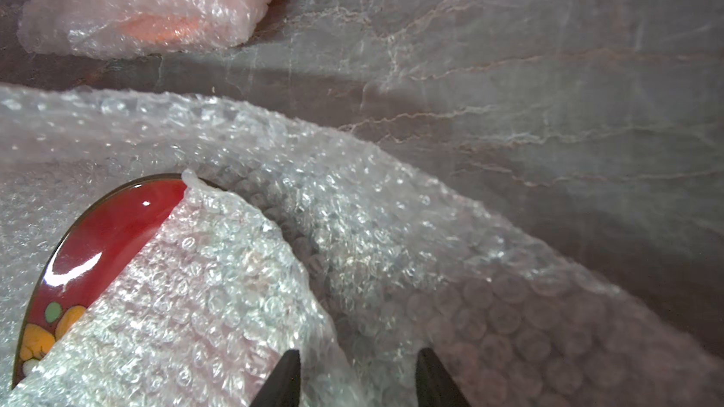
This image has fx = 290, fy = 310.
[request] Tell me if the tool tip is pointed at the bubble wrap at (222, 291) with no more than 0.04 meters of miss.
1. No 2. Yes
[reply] 1
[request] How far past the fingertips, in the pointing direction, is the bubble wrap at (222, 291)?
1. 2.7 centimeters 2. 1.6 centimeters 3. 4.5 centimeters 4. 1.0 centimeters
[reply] 1
